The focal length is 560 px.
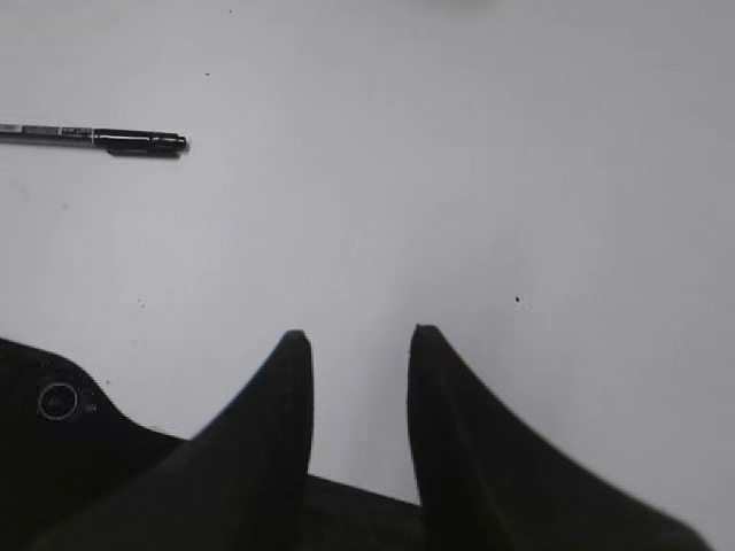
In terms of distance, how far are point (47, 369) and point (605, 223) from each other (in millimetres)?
344

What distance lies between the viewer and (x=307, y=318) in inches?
13.01

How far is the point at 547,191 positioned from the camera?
1.206 ft

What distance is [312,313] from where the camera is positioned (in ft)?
1.087

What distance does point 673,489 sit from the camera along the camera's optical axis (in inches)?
14.17

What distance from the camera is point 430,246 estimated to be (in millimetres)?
349

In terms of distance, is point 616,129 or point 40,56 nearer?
point 40,56

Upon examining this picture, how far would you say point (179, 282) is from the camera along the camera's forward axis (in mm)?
320

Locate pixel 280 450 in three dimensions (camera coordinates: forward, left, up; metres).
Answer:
(0.078, 0.012, -0.027)

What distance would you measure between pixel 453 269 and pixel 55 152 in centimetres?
23.8

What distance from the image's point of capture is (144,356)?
1.026ft

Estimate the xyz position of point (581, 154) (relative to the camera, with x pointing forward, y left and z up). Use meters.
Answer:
(0.375, -0.140, 0.066)

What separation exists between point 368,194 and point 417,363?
246 millimetres

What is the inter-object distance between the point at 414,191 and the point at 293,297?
100mm

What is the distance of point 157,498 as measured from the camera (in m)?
0.063

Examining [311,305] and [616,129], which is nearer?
[311,305]

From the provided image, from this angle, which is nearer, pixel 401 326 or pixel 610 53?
pixel 401 326

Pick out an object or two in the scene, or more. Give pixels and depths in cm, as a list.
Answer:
- black pen (99, 138): 31.3 cm
